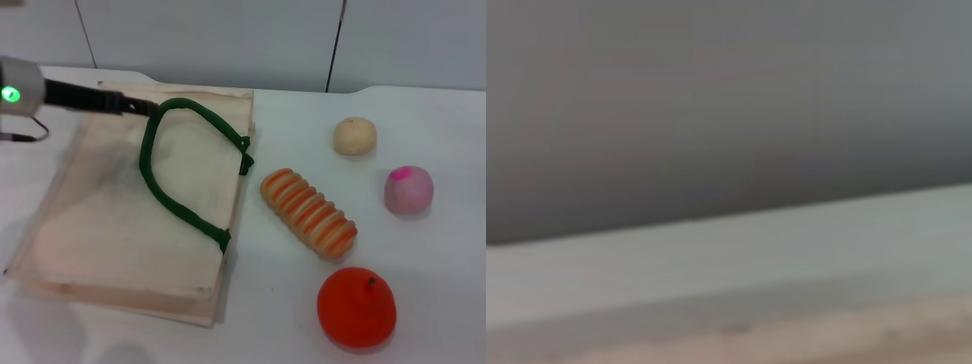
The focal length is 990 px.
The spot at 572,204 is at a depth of 0.469m.
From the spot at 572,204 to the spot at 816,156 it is 0.120m.
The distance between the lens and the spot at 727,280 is 0.434m.
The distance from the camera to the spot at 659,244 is 0.434m.
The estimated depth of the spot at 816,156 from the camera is 0.483m.
